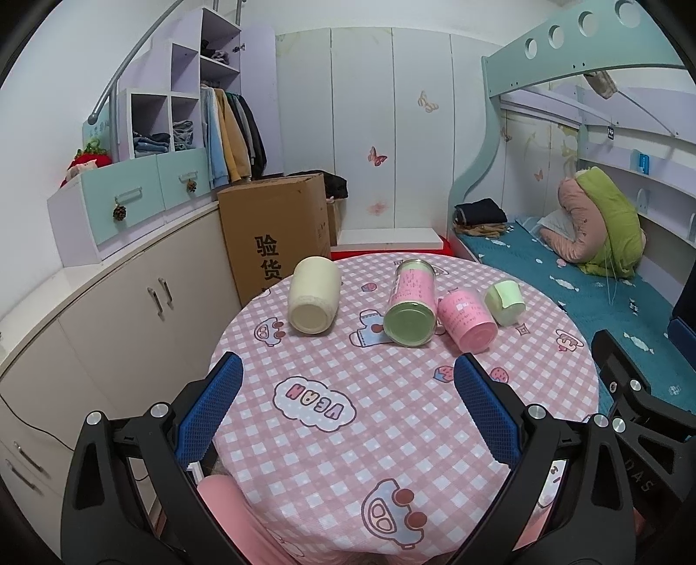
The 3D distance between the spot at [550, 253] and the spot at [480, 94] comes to 111.7 centimeters.
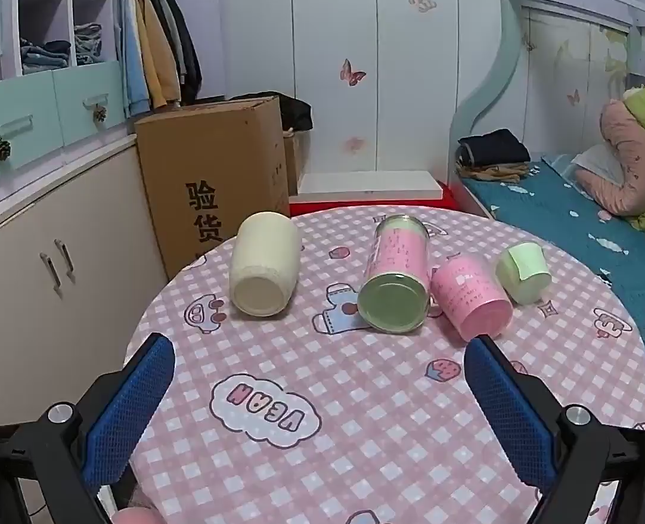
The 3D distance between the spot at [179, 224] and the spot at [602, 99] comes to 221.8 centimeters.
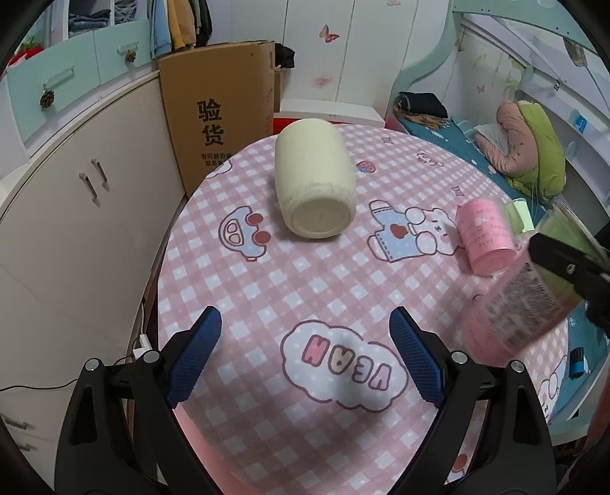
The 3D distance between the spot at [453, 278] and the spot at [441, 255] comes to 2.9 centimeters.
